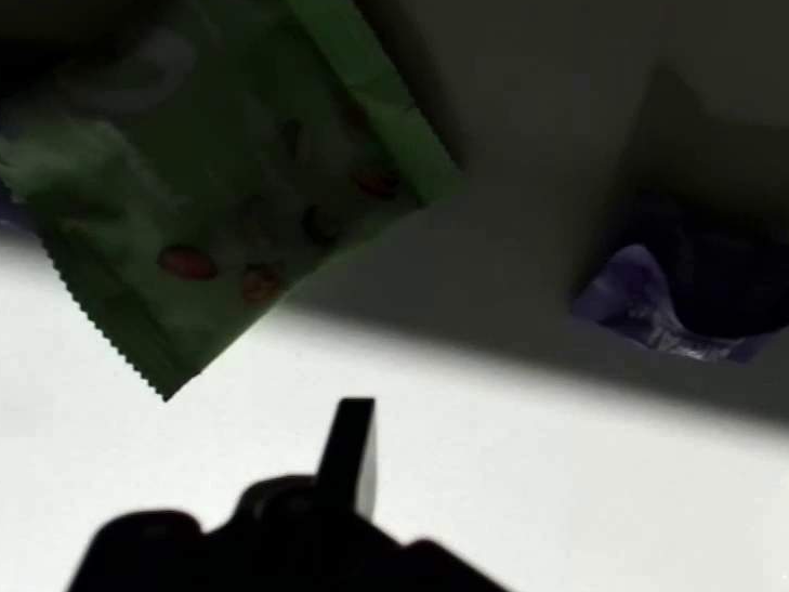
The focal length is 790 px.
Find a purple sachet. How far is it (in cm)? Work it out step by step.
Location: (696, 291)
Endpoints: (680, 355), (721, 227)
Span in the image = sqrt((721 - 680)^2 + (355 - 227)^2) = 134 px
Physical span: about 3.9 cm
Distance = focal length * physical span / span in the image = 790 * 3.9 / 134 = 23.0 cm
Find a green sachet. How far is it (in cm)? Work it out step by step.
Location: (210, 159)
Endpoints: (56, 267), (375, 39)
Span in the image = sqrt((375 - 56)^2 + (267 - 39)^2) = 392 px
Physical span: about 9.7 cm
Distance = focal length * physical span / span in the image = 790 * 9.7 / 392 = 19.5 cm
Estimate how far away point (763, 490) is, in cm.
29.1
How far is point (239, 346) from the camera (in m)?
0.239
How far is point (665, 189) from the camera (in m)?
0.230
